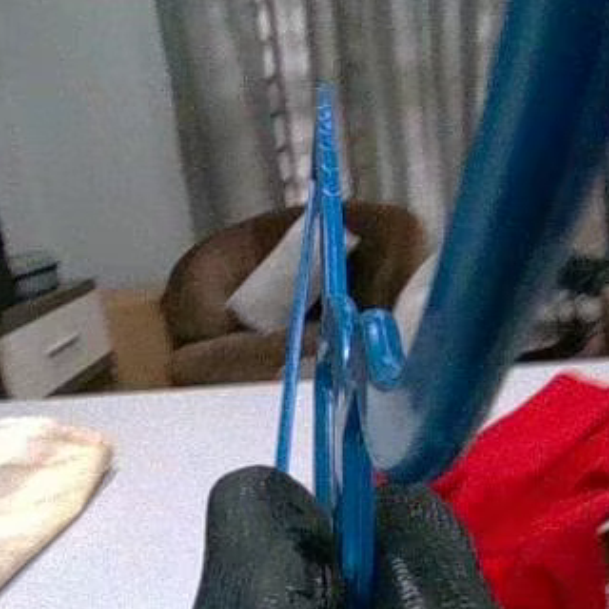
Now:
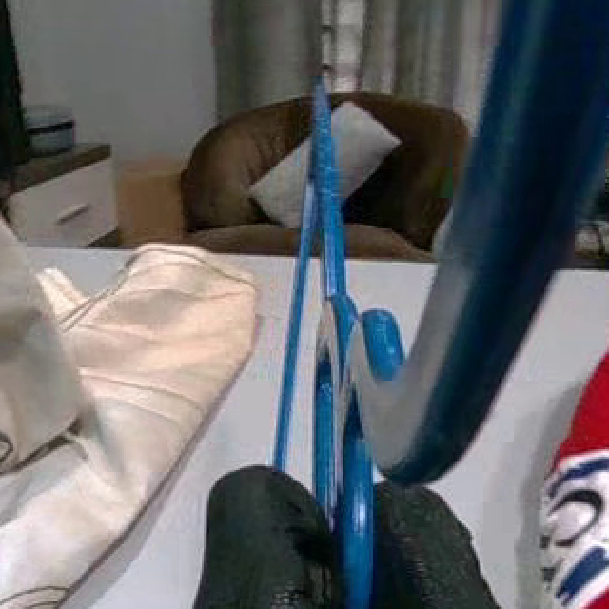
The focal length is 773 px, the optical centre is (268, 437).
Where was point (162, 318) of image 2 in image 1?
[1, 489]
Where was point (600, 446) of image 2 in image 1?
hidden
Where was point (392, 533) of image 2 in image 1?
on the gripper
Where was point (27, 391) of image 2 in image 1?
out of view
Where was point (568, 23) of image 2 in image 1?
on the gripper
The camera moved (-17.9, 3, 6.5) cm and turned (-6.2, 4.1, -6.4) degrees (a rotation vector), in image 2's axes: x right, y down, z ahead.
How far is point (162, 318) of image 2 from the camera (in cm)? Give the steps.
In image 1: (1, 489)
Lens distortion: small
Corrected for the turn = (1, 489) rotated by (6.2, -4.1, 6.4) degrees = (-62, 372)
Shift in x = -62 - 162 = -224 px
Pixels from centre = -62 - 268 = -330 px
Depth = (focal length × move right - pixels from centre × move ahead) / shift = (773 × (-17.9) - (-330) × 6.5) / (-224) = (-13836.7 - (-2145)) / (-224) = -11691.7 / (-224) = 52.2 cm
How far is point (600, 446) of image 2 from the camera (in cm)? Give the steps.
In image 1: hidden, so can't triangulate
Depth ≈ 33.3 cm
